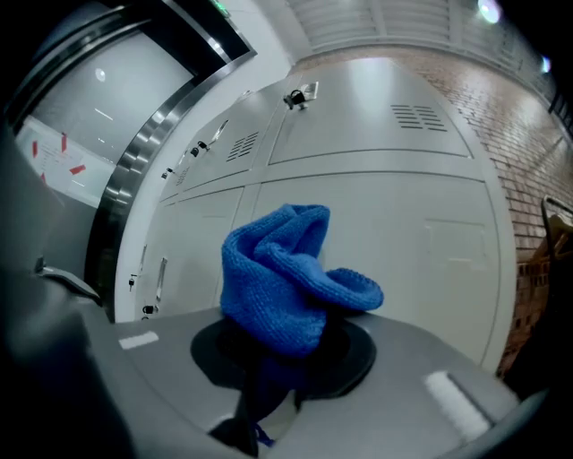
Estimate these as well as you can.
Give a pixel on the cloth, and its distance along the optical axis in centimetres.
Answer: (x=284, y=281), 6 centimeters
Give me the range from the camera to the spot at (x=312, y=219). Round it.
Answer: about 9 centimeters
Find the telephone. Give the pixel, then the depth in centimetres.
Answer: I don't see any telephone in this image.
What's the depth of the spot at (x=361, y=145) in this frame? Round it.
Answer: about 13 centimeters
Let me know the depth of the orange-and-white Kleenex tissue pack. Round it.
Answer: I don't see the orange-and-white Kleenex tissue pack anywhere in the frame.
